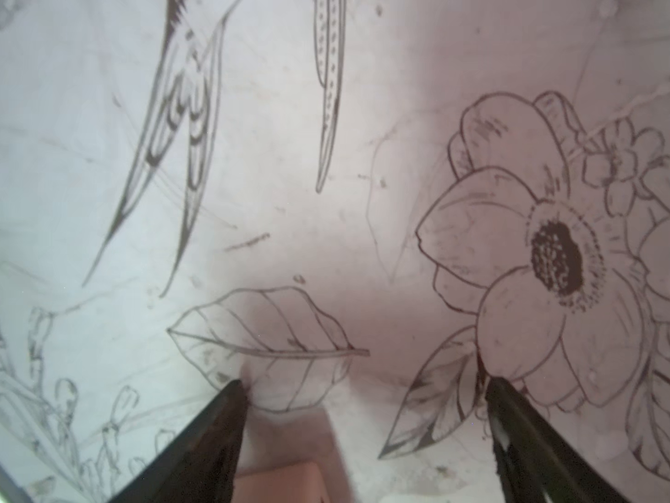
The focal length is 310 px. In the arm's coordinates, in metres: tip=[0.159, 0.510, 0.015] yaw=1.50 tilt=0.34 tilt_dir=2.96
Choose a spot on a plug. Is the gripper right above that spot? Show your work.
Plug: pixel (282, 481)
Where the gripper would land: (370, 391)
Offset right in the picture ≈ -0.027 m
Offset up in the picture ≈ -0.026 m
Picture right, in the arm's axes = (cos(yaw), sin(yaw)) = (cos(1.50), sin(1.50)) = (0.071, 0.997)
Picture up, in the arm's axes = (-sin(yaw), cos(yaw)) = (-0.997, 0.071)
Move = offset right × picture right + offset up × picture up = -0.027 × (0.071, 0.997) + (-0.026) × (-0.997, 0.071) = (0.024, -0.029) m
New position = tip + move = (0.159, 0.510) + (0.024, -0.029) = (0.183, 0.481) m
Distance to move = √(0.024² + (-0.029)²) = 0.038 m
Lined up (within 0.02 m)? 0.038 ≥ 0.02, so no
